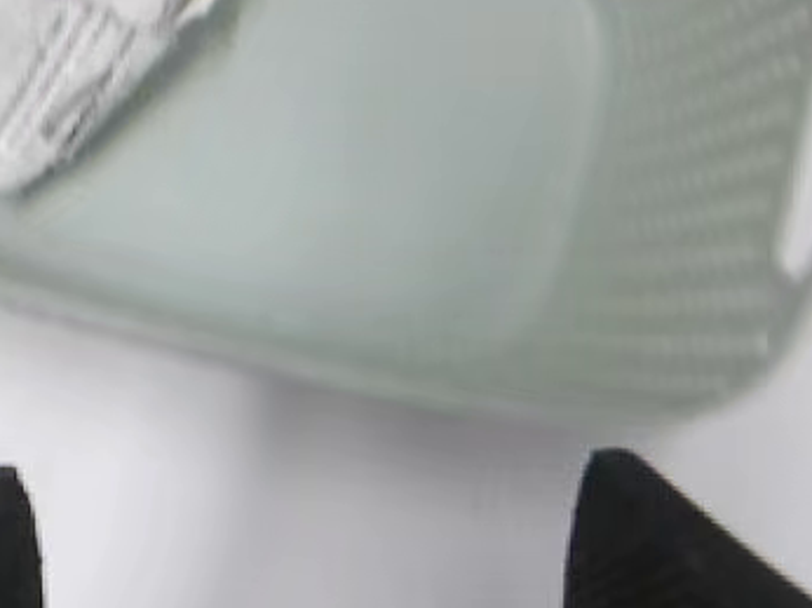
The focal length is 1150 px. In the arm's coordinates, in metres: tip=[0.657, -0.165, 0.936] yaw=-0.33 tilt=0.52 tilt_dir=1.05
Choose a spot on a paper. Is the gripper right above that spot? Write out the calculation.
Paper: at (45, 48)
Spot straight below the gripper: (226, 467)
Gap right in the image ≈ -0.042 m
Gap up in the image ≈ 0.098 m
Image right, in the arm's axes = (cos(yaw), sin(yaw)) = (cos(-0.33), sin(-0.33)) = (0.946, -0.324)
Image up, in the arm's axes = (-sin(yaw), cos(yaw)) = (0.324, 0.946)
Move = gap right · image right + gap up · image up = -0.042 · (0.946, -0.324) + 0.098 · (0.324, 0.946) = (-0.008, 0.106) m
Target = tip + move = (0.657, -0.165) + (-0.008, 0.106) = (0.649, -0.059) m
Distance to move = √((-0.008)² + 0.106²) = 0.106 m
Lined up (within 0.02 m)? 0.106 ≥ 0.02, so no
